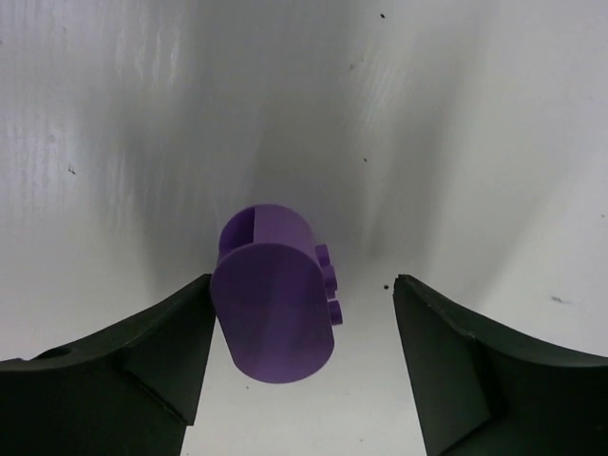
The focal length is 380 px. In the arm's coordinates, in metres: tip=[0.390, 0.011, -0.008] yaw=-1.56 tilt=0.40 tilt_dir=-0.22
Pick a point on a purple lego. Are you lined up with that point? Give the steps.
Purple lego: at (275, 304)
Where the gripper would land: (303, 287)
Gap right in the picture ≈ -0.011 m
Gap up in the picture ≈ 0.010 m, ignoring height (the point only appears below the landing spot because of the viewpoint)
Picture right, in the arm's axes = (cos(yaw), sin(yaw)) = (cos(-1.56), sin(-1.56)) = (0.011, -1.000)
Picture up, in the arm's axes = (-sin(yaw), cos(yaw)) = (1.000, 0.011)
Move = gap right × picture right + gap up × picture up = -0.011 × (0.011, -1.000) + 0.010 × (1.000, 0.011) = (0.010, 0.011) m
Target = tip + move = (0.390, 0.011) + (0.010, 0.011) = (0.400, 0.022) m
Distance to move = √(0.010² + 0.011²) = 0.015 m
Lined up (within 0.02 m)? 0.015 < 0.02, so yes
